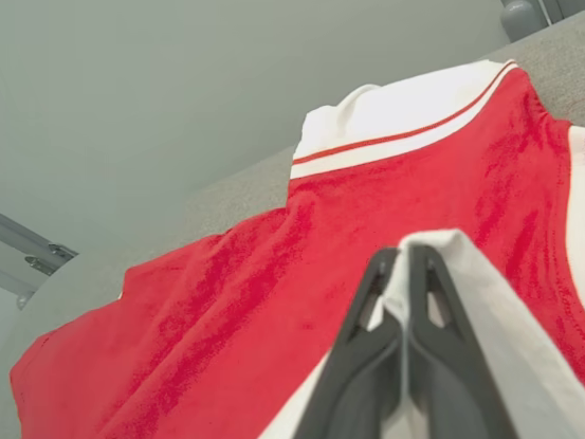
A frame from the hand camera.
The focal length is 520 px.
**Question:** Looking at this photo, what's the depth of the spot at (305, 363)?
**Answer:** 25.2 centimetres or so.

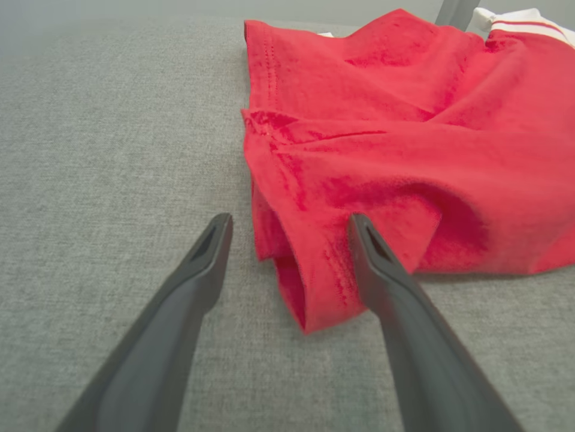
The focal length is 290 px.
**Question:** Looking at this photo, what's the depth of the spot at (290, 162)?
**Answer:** 12.3 centimetres or so.

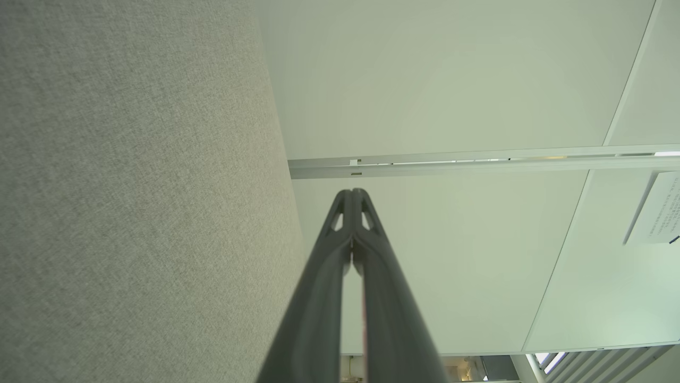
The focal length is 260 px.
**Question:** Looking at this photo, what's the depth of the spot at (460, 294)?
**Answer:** 81.9 centimetres or so.

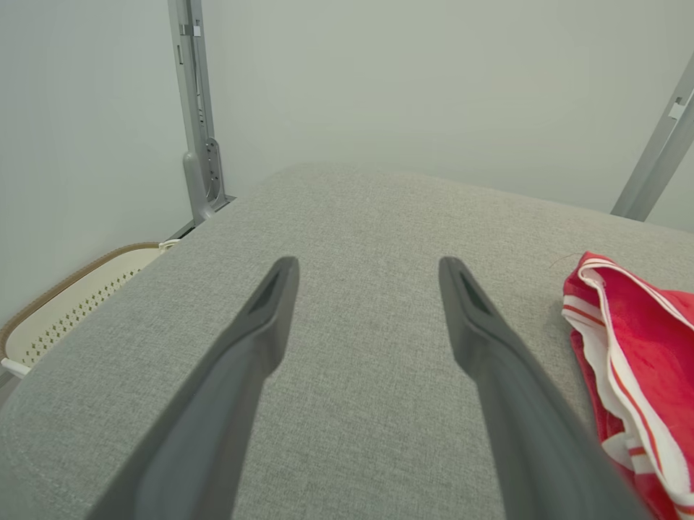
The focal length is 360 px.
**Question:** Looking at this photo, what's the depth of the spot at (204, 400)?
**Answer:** 6.5 centimetres or so.

